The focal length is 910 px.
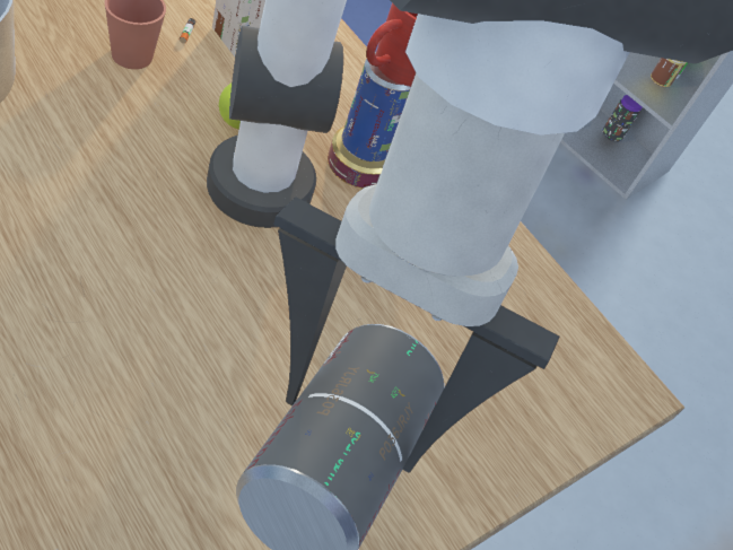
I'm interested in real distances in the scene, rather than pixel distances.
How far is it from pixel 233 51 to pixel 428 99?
3.038 ft

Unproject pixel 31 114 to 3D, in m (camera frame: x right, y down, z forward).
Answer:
(-0.389, -0.186, 1.045)

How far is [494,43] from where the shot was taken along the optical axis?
0.28 meters

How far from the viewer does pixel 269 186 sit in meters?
1.01

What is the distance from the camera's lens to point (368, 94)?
1.01 m

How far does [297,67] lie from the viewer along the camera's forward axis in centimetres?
87.1

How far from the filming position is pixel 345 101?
1.20 meters

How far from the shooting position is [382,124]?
1.03 m

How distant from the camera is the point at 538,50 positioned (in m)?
0.28

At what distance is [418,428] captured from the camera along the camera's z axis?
477 mm

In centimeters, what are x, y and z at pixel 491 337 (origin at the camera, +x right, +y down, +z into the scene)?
(5.3, 2.6, 38.6)

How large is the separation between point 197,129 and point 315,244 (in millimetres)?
740

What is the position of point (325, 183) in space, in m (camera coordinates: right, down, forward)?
(-0.049, -0.111, 1.096)

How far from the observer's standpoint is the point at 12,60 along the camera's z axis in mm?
1041
